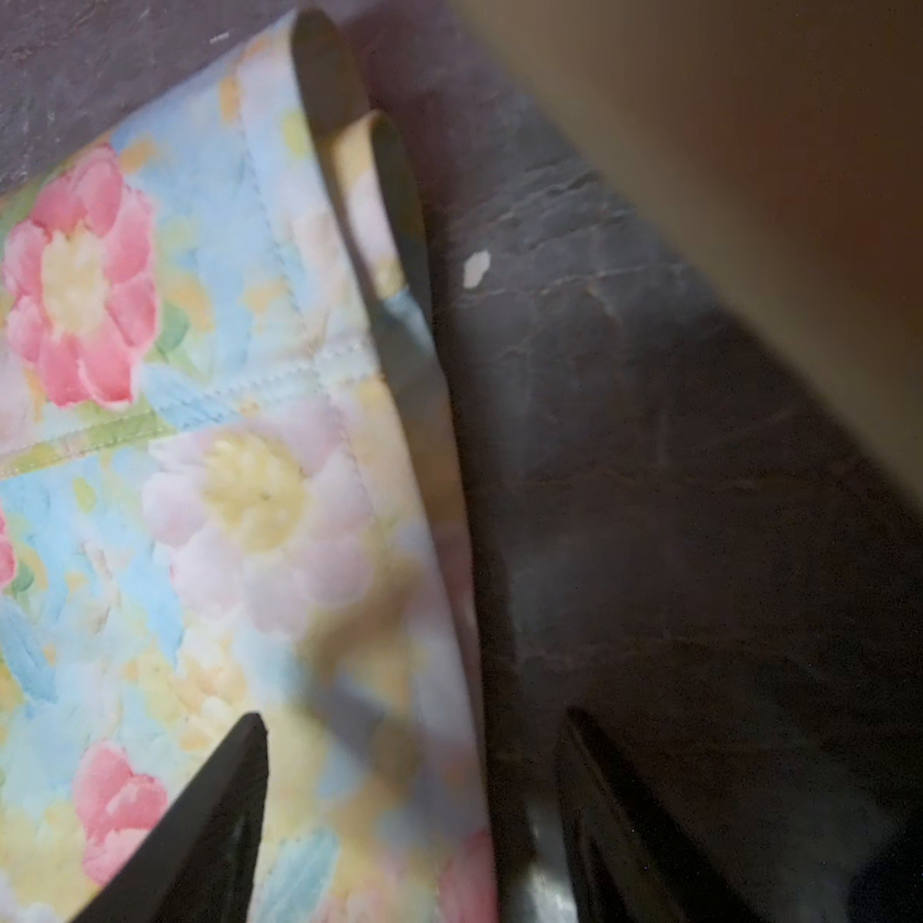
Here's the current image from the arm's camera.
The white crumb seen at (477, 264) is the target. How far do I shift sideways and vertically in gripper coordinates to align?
Go 17 mm right and 71 mm up.
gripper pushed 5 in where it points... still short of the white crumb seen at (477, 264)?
Nope.
